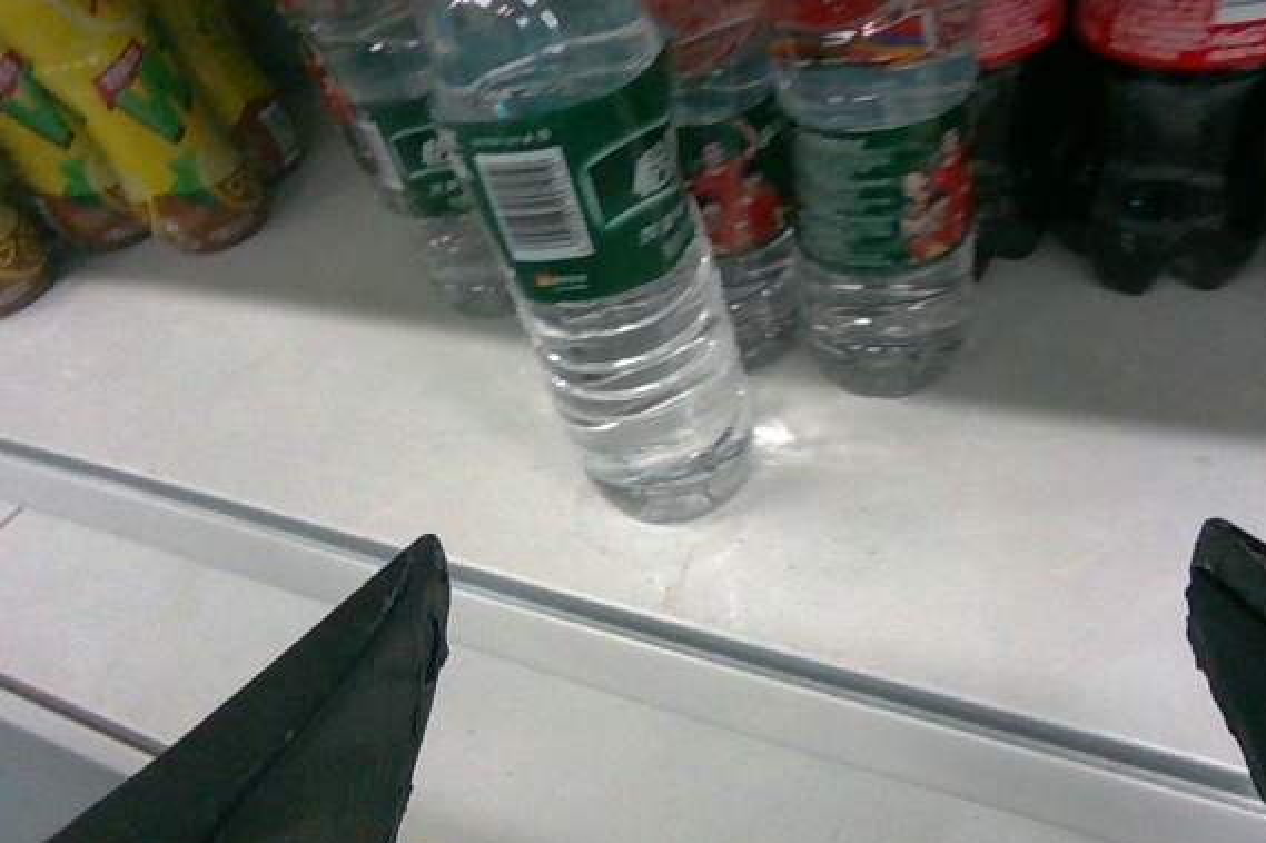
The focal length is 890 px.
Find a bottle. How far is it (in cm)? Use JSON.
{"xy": [546, 43], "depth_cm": 20.3}
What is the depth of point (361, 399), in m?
0.397
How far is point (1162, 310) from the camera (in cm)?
35.2
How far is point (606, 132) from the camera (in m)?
0.211
